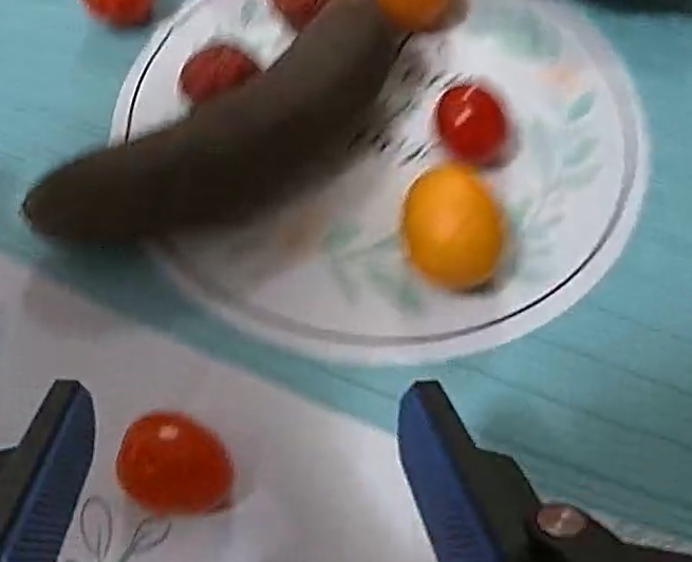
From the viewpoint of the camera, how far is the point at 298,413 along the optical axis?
0.18 meters

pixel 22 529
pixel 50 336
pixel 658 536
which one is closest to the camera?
pixel 22 529

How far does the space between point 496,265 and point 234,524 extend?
0.10 m

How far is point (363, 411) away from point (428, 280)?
0.04 metres

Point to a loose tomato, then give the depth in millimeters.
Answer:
(172, 462), 152 millimeters

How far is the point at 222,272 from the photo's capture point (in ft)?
0.65

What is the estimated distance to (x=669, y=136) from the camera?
22.0 centimetres

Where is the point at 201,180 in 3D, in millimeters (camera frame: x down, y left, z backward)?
(-28, 40, -176)

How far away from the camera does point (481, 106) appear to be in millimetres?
199

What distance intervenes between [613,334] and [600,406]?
23 millimetres

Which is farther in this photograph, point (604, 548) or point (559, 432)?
point (559, 432)

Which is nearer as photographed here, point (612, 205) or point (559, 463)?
point (559, 463)

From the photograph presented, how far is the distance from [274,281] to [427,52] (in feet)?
0.37

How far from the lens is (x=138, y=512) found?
165 millimetres

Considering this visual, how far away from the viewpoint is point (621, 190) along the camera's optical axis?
8.24 inches

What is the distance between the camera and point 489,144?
7.89 inches

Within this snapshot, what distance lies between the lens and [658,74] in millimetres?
234

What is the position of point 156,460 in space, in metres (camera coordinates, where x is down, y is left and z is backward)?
(0.045, 0.046, -0.152)
